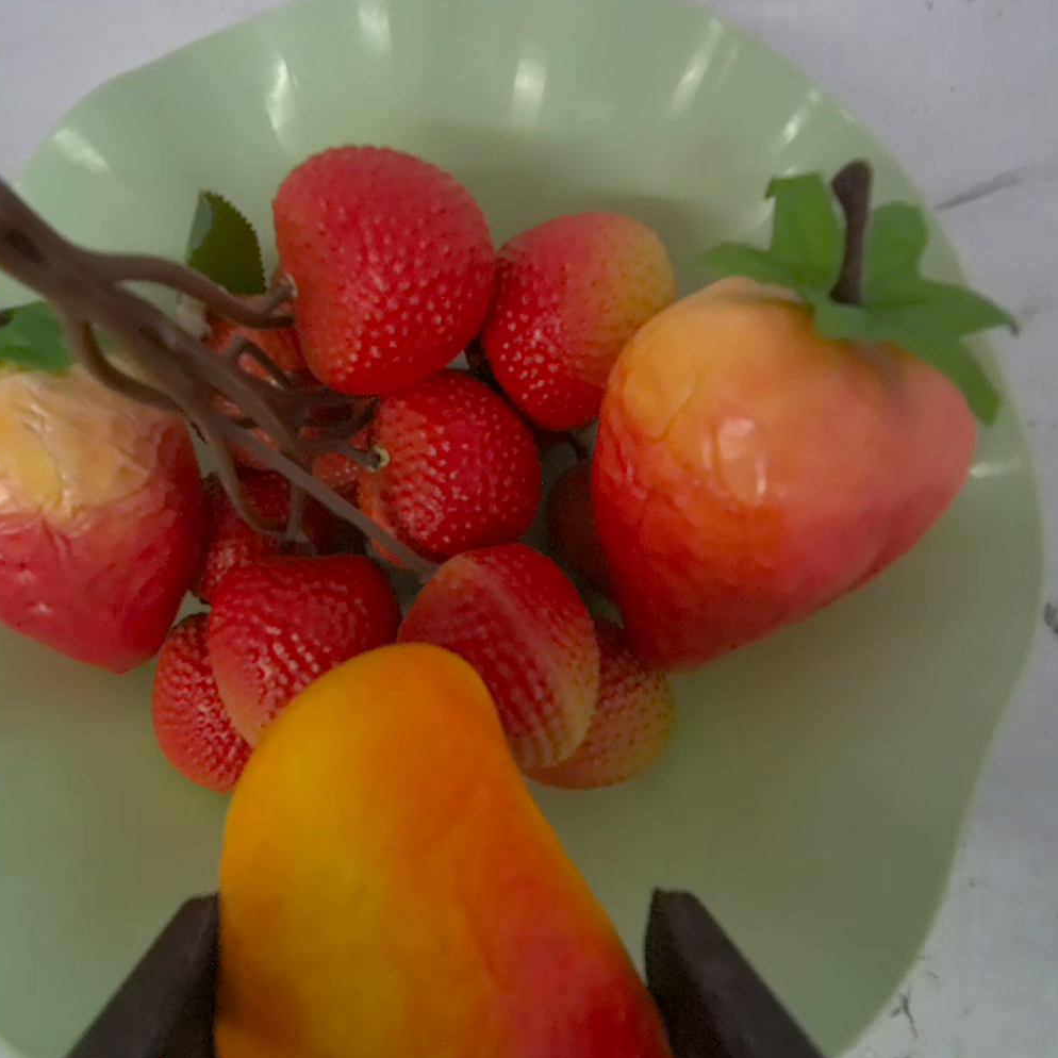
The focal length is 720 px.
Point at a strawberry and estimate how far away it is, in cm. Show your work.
Position in the image: (387, 258)
Edge pixels: (296, 286), (489, 239)
Span in pixels = sqrt((489 - 296)**2 + (286 - 239)**2) = 199 px
Actual span ~ 3.4 cm
Depth = focal length * actual span / span in pixels = 720 * 3.4 / 199 = 12.3 cm
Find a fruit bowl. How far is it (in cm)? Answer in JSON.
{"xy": [579, 94], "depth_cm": 16.5}
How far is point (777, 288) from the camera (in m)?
0.10
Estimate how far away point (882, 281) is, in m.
0.10
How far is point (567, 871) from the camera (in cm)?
8.7
